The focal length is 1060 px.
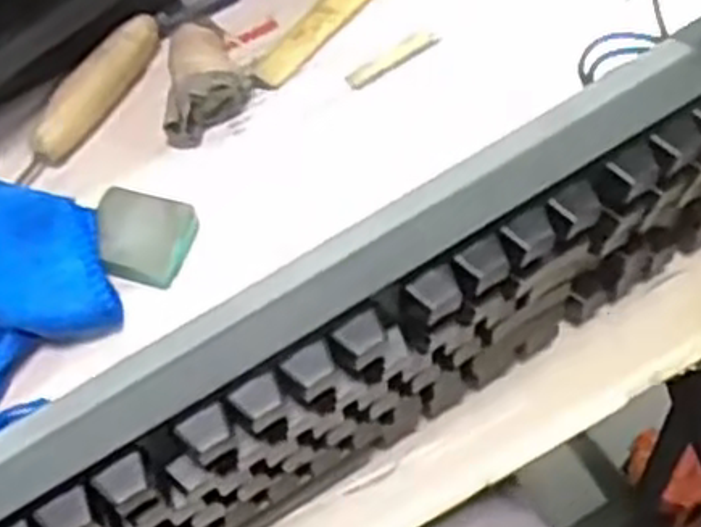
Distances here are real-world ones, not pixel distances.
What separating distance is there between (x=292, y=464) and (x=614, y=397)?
6.04 inches

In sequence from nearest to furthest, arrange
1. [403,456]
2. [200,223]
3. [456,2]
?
[403,456], [200,223], [456,2]

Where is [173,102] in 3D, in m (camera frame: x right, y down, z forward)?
(-0.087, -0.079, 0.532)

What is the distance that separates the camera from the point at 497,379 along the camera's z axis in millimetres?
460

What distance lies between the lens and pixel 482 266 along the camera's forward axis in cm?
34.7

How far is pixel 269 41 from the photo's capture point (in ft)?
1.858

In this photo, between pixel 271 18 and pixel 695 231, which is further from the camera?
pixel 271 18

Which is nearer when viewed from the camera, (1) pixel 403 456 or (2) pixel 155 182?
(1) pixel 403 456

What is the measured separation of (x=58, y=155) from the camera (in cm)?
53.5

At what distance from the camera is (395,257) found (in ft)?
1.123

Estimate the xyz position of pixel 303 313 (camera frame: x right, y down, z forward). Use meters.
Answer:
(-0.015, 0.016, 0.335)

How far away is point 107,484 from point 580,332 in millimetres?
236

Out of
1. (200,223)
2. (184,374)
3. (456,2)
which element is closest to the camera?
(184,374)

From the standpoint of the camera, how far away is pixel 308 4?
1.893 ft

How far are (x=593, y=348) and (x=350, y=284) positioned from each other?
0.560 feet

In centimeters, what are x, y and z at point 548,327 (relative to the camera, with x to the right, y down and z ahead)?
(8.3, 2.7, 44.4)

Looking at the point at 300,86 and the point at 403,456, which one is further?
the point at 300,86

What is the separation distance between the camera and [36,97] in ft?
1.814

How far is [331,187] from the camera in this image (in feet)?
1.731

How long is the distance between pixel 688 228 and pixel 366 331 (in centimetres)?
19.4

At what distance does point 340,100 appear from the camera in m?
0.547

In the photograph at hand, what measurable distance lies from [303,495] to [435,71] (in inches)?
9.37

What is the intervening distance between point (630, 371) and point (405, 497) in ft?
0.373
